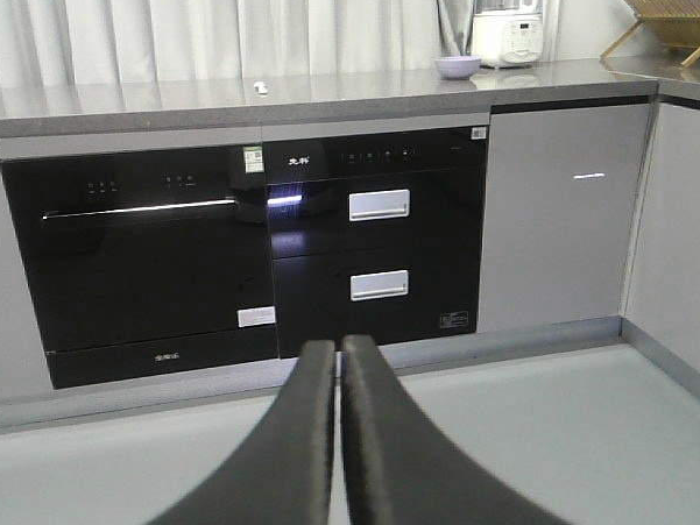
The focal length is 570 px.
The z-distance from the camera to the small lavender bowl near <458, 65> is 5.3 feet.
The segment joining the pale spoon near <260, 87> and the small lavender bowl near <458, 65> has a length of 1.8 feet.
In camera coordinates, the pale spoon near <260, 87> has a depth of 5.2 feet.
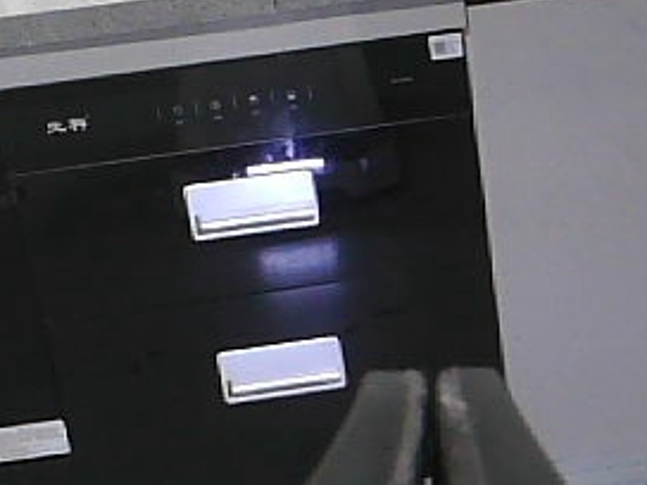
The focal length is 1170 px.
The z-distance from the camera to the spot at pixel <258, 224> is 5.1 feet.
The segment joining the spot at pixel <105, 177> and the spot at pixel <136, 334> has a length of 0.7 feet.
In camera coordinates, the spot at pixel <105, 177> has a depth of 5.0 feet.
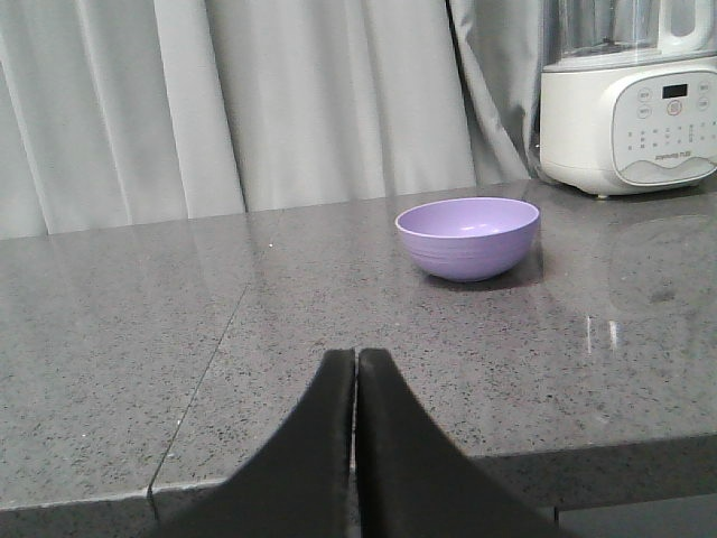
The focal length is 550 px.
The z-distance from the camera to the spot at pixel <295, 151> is 2.8 feet.
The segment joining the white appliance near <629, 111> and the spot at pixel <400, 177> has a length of 1.2 feet.
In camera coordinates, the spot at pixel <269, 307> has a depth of 1.7 feet.
